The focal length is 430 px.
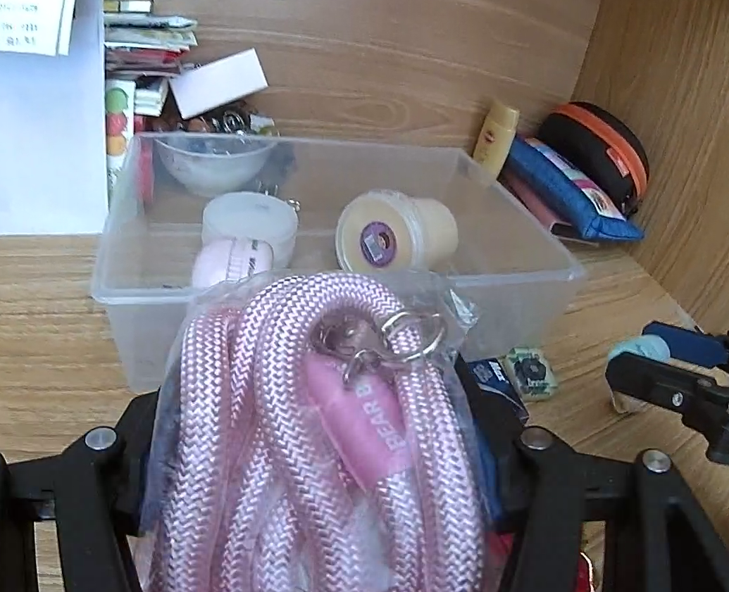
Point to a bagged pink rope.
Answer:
(313, 492)

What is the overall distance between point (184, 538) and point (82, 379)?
15.8 cm

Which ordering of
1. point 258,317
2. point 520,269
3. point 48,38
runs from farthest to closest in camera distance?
point 520,269 > point 48,38 > point 258,317

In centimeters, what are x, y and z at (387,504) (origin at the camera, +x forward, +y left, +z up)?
(8.4, -0.6, -4.4)

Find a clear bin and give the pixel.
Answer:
(518, 238)

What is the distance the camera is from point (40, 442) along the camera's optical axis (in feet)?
0.501

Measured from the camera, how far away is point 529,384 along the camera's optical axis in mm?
253

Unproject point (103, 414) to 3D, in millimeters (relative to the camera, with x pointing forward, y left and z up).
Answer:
(177, 124, -62)

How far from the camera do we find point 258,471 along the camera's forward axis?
8.6cm

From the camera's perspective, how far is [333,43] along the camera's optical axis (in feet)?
1.187

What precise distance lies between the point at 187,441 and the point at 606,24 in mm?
621

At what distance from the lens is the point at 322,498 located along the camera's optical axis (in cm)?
8.3

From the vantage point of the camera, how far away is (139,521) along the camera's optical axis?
0.067 m

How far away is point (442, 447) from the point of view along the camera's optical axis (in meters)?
0.090

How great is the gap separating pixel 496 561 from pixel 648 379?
0.417 feet

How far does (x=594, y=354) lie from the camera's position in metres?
0.307

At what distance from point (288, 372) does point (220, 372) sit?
0.051 ft

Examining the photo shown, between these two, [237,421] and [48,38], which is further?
[48,38]

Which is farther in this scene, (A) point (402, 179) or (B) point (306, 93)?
(B) point (306, 93)
